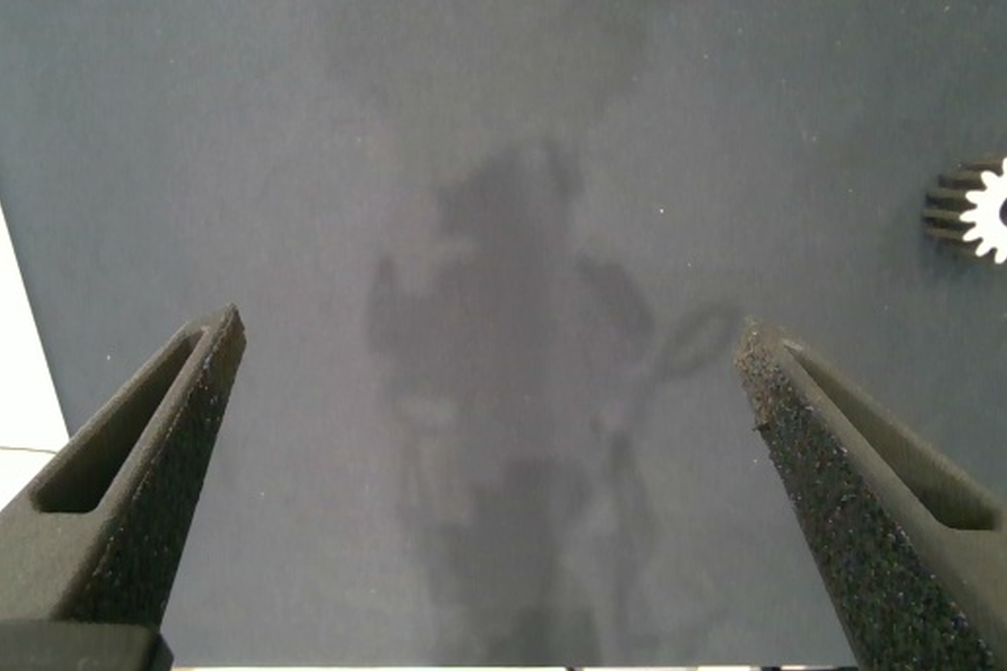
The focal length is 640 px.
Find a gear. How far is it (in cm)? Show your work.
Pixel: (1004, 216)
Endpoints: (993, 159), (993, 253)
Apparent size = 253 - 159 = 94 px
Real size ≈ 3.7 cm
Distance from the camera = focal length · real size / apparent size = 640 · 3.7 / 94 = 25.2 cm
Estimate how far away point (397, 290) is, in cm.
31.3
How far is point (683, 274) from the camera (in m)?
0.29
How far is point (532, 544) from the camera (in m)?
0.34
